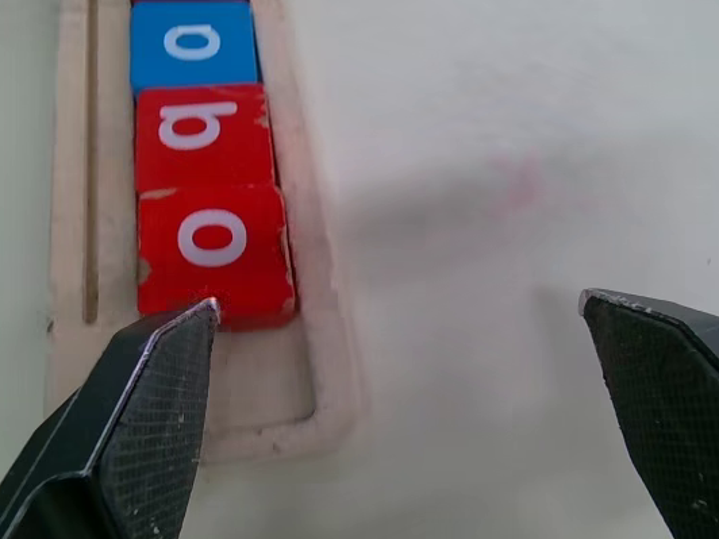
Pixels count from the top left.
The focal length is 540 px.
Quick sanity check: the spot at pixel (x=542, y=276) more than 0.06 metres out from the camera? yes
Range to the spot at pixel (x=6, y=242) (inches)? Along the camera's viewing axis, the spot at pixel (x=6, y=242) is 4.5 inches out.
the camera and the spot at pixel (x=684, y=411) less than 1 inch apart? no
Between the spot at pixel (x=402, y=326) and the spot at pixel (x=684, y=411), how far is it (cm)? The real-world distance between the spot at pixel (x=684, y=411) and the spot at pixel (x=402, y=326) is approximately 5.7 centimetres.
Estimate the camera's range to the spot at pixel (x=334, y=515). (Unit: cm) From the lens, the spot at pixel (x=334, y=515) is about 9.8 centimetres away.
